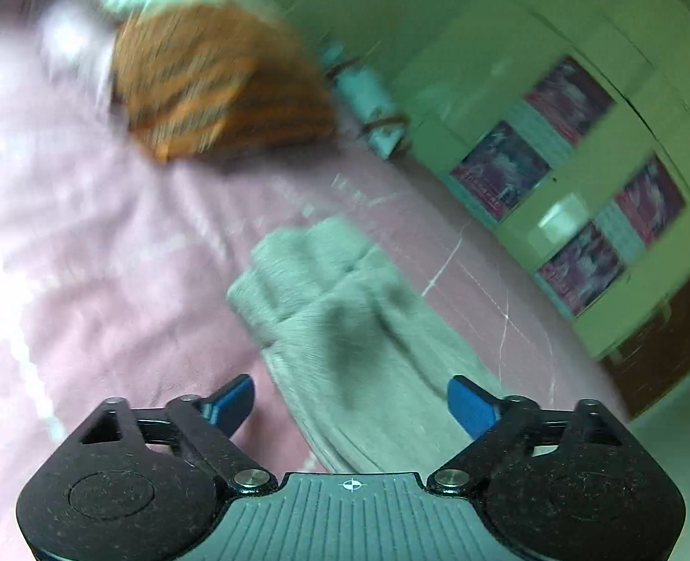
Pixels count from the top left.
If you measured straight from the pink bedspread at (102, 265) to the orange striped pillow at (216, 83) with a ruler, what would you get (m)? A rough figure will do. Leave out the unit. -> 0.21
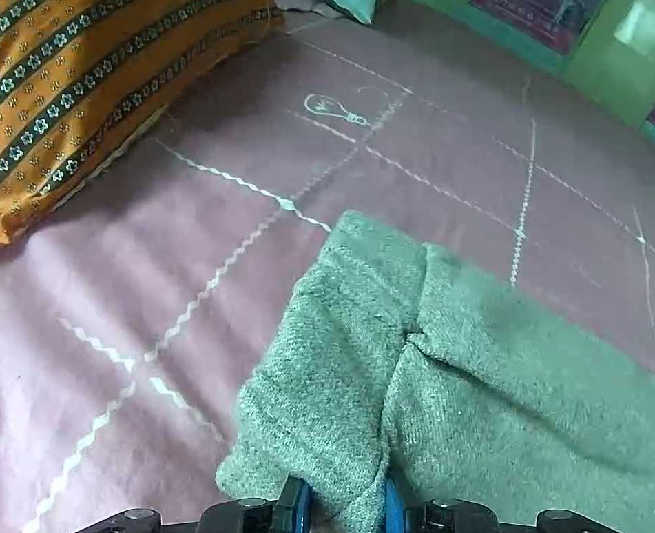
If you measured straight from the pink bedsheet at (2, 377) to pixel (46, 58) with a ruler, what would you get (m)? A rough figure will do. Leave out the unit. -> 0.16
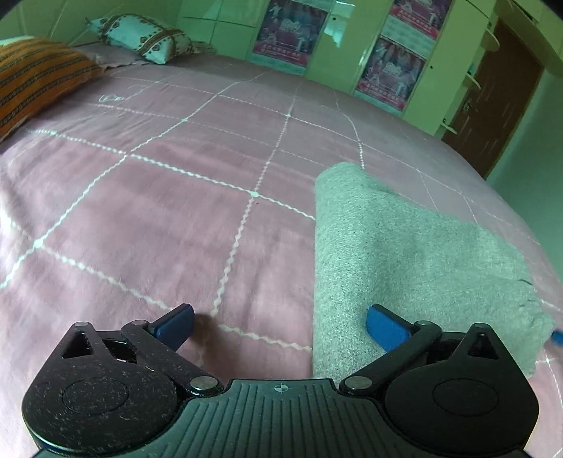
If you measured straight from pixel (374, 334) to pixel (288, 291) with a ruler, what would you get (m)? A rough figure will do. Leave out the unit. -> 0.07
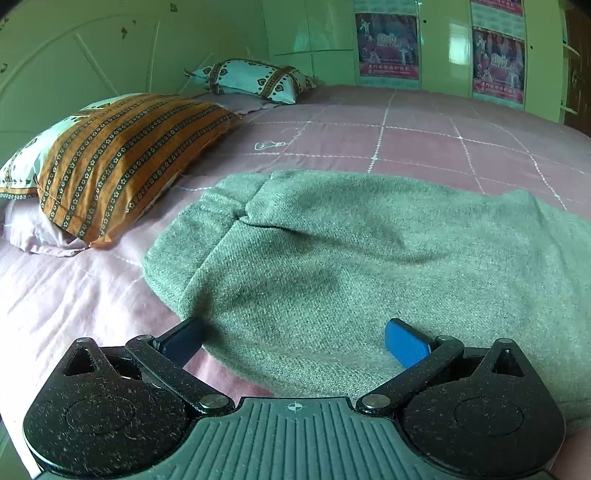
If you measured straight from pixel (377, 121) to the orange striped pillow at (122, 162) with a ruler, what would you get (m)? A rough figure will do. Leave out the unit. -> 0.45
